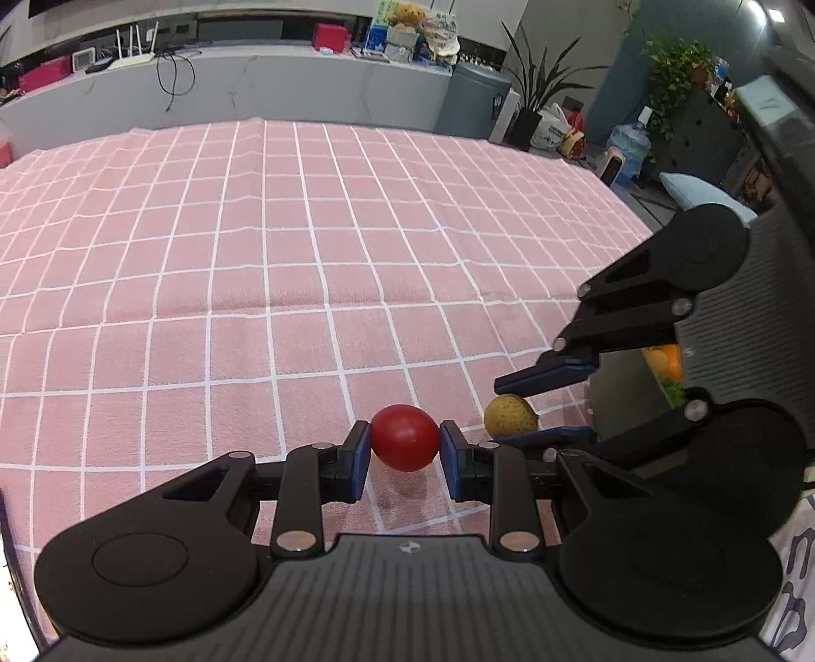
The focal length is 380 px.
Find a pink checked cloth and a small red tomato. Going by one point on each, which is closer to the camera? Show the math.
Pink checked cloth: pixel (205, 293), depth ≈ 22.5 cm
Small red tomato: pixel (403, 433), depth ≈ 15.3 cm
Depths: 15.3 < 22.5
Closer to the camera: small red tomato
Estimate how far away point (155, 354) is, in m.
0.189
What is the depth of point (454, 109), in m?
1.373
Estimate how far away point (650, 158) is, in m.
2.036
